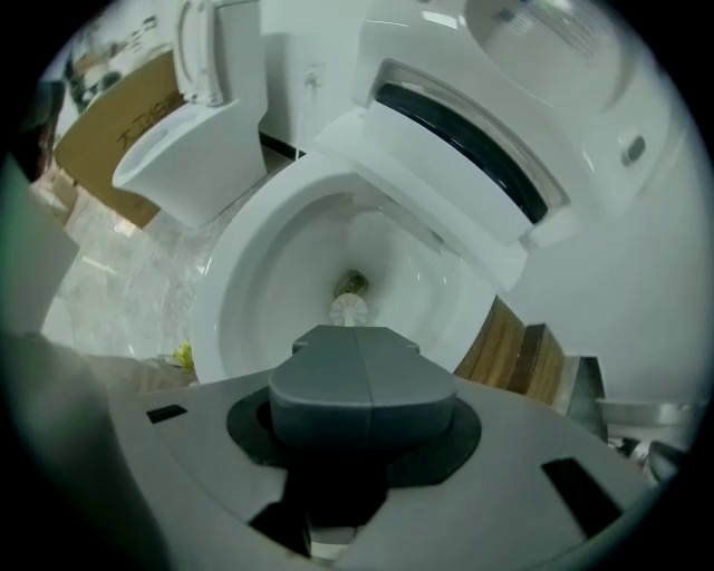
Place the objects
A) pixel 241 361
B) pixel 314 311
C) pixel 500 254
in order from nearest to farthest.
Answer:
pixel 241 361 < pixel 500 254 < pixel 314 311

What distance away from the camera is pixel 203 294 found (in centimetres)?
16.5

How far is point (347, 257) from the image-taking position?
413mm

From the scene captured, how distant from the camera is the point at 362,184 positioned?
269 mm

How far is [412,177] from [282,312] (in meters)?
0.33

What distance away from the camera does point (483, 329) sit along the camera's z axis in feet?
1.84

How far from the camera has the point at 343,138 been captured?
22.4 cm

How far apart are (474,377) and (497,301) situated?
33.4 centimetres

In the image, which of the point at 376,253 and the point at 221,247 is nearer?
the point at 221,247

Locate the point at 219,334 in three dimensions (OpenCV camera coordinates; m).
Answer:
(-0.159, 0.060, 0.158)

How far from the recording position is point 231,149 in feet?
1.41

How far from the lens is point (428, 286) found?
0.33 meters

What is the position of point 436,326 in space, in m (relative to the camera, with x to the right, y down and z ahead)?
(0.122, 0.067, 0.239)

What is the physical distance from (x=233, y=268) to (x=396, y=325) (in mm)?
302

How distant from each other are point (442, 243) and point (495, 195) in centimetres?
11.9

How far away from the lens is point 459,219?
0.21 metres

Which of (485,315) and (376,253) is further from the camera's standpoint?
(376,253)

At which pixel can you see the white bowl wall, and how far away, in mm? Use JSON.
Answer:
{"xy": [228, 289], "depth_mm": 174}
